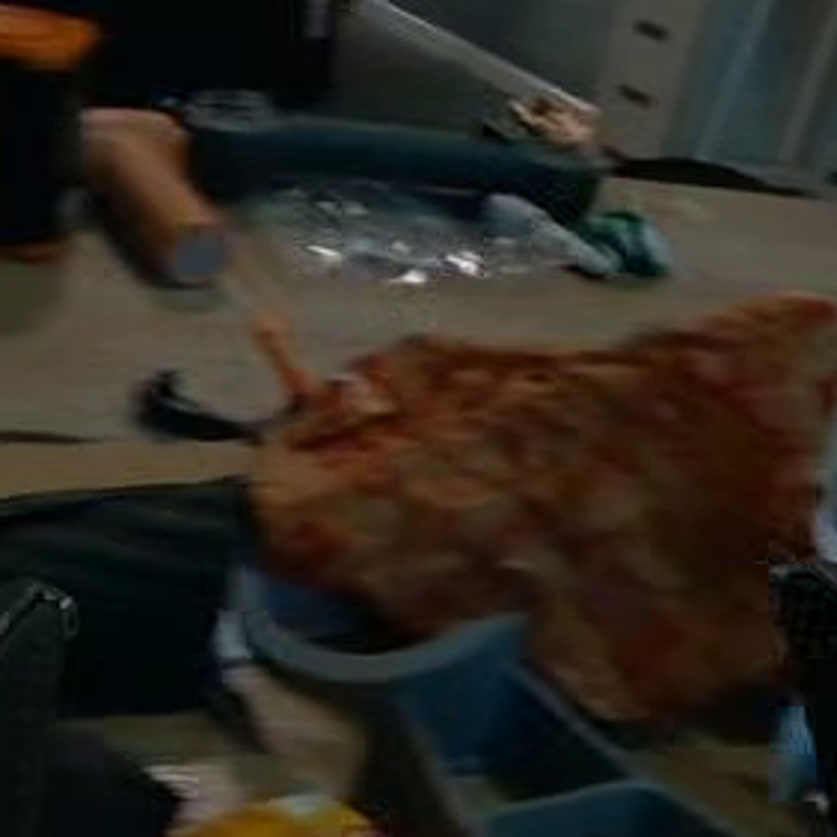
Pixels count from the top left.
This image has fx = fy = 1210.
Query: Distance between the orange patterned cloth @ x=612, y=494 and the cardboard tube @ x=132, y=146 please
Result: About 30.3 centimetres.
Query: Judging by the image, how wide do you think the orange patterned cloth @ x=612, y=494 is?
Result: About 12.9 centimetres.
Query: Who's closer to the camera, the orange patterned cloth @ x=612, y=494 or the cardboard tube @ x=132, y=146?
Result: The orange patterned cloth.
